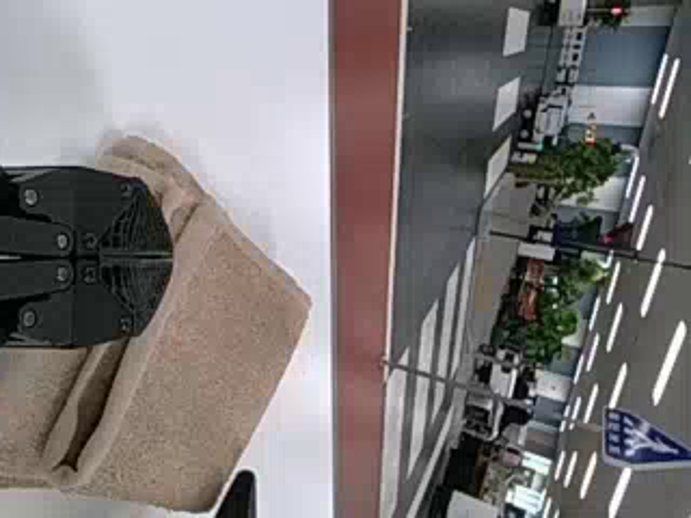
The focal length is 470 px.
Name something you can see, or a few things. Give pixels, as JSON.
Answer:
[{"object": "towel", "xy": [206, 357]}]

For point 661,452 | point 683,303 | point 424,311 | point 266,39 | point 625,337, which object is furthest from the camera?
point 625,337

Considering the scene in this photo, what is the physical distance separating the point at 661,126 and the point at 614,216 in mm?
3136

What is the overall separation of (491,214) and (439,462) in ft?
13.429

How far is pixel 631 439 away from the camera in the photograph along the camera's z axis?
9.685 feet

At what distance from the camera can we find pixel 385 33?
2.665 m

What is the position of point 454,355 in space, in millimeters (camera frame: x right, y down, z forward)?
(1580, 1403, 6885)

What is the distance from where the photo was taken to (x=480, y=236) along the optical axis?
682.6 cm

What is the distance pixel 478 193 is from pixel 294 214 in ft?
20.431

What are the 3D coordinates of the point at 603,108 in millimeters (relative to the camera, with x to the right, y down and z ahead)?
(7384, -4309, 13576)

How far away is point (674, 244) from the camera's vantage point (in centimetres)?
740.1

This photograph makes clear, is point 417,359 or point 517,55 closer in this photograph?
point 417,359

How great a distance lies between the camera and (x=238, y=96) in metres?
0.340

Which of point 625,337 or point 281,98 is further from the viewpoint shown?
point 625,337

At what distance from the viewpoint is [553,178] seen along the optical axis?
8365 mm

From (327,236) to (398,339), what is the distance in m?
3.765

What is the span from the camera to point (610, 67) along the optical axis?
13.180 m

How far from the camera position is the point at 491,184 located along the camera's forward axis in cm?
715.2
